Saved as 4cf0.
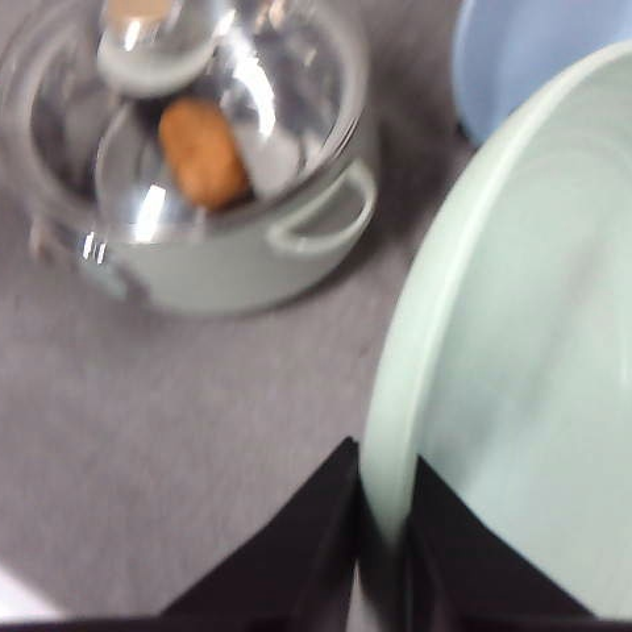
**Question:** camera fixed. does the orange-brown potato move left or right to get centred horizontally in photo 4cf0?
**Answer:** right

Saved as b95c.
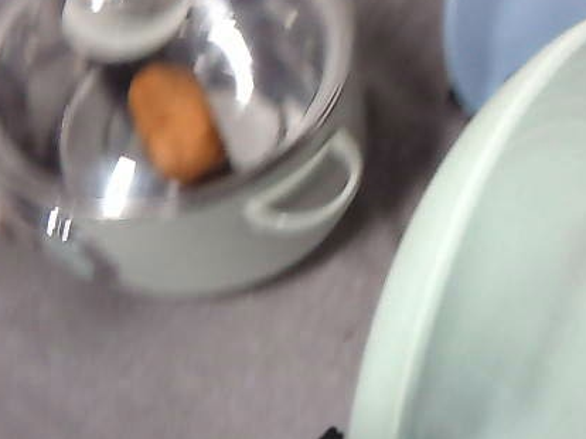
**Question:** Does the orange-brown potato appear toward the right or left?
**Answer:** left

